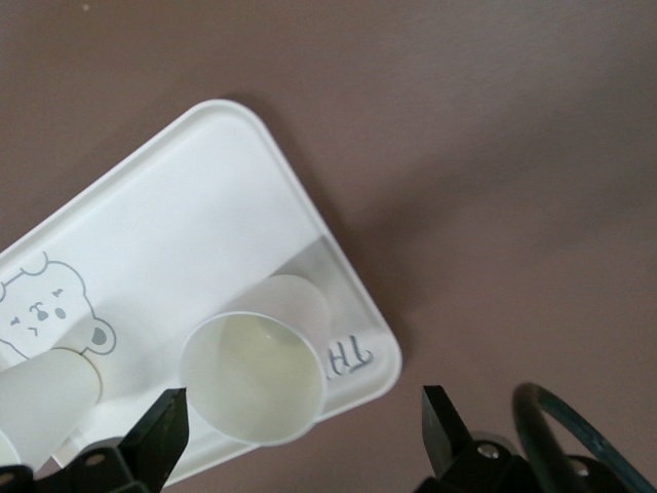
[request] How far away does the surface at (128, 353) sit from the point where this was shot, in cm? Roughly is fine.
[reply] 31
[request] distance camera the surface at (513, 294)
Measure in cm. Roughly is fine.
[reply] 25
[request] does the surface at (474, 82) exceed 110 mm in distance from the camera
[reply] yes
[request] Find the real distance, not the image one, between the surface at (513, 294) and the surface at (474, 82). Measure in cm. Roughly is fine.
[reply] 13
